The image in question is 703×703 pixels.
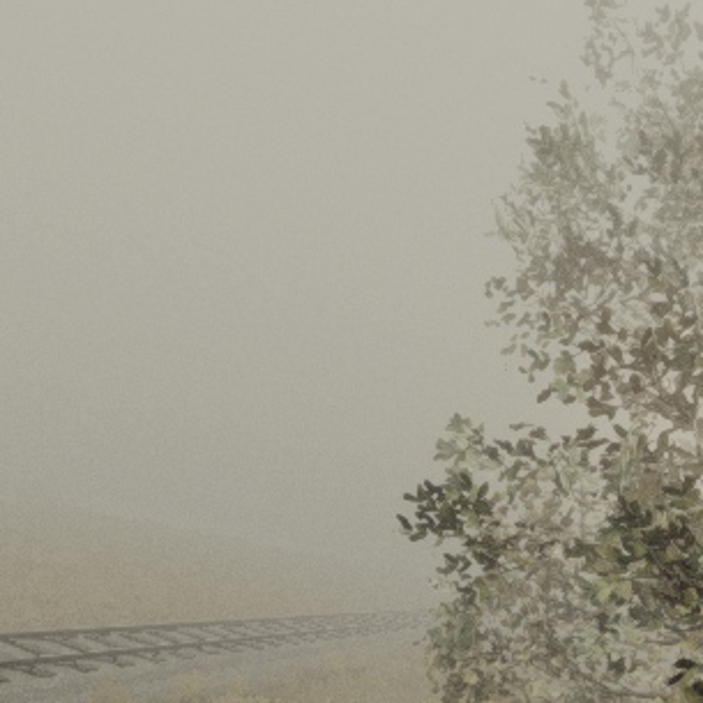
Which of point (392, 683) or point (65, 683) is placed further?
point (392, 683)

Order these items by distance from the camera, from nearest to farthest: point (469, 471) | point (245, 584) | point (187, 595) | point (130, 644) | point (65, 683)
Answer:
1. point (469, 471)
2. point (65, 683)
3. point (130, 644)
4. point (187, 595)
5. point (245, 584)

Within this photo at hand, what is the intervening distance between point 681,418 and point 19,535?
34.7m

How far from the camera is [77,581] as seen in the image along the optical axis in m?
27.8

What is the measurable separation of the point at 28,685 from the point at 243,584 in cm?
2297

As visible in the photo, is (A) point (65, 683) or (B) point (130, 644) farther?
(B) point (130, 644)

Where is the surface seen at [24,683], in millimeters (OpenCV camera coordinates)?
(-5623, 5988, 14596)

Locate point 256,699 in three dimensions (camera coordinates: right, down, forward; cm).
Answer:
(-187, 770, 1689)

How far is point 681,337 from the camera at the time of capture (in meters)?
6.20

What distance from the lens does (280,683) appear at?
19.6m

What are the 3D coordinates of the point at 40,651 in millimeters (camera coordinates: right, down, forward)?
(-6119, 6198, 16670)

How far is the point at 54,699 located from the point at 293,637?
10.6 metres

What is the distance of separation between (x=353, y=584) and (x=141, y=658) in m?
31.4

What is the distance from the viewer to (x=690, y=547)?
215 inches

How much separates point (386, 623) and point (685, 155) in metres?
26.8

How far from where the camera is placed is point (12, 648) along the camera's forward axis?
54.6 ft

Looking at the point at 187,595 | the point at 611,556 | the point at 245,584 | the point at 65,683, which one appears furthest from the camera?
the point at 245,584

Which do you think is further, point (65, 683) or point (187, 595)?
point (187, 595)

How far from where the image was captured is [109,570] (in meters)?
31.4
